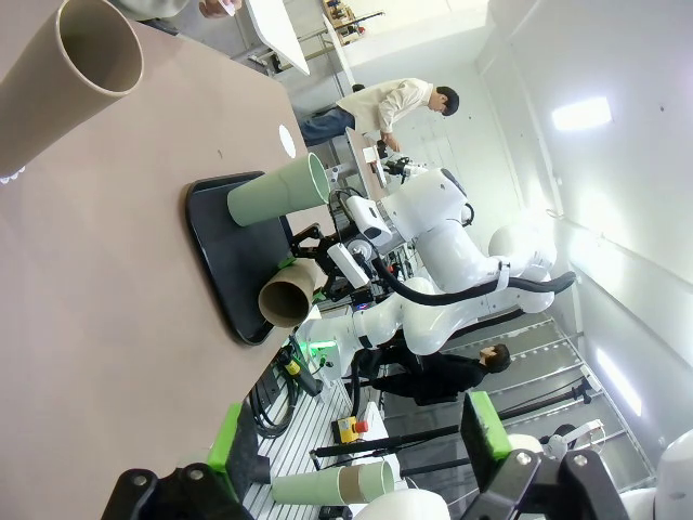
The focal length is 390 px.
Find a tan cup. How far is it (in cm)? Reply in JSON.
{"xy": [285, 300], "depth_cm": 67.5}
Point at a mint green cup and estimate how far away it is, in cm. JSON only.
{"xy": [297, 186], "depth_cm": 58.5}
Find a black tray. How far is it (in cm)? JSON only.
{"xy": [239, 257], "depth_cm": 62.6}
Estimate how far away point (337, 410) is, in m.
1.193
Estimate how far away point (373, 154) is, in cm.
279.6
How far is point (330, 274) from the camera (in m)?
0.682
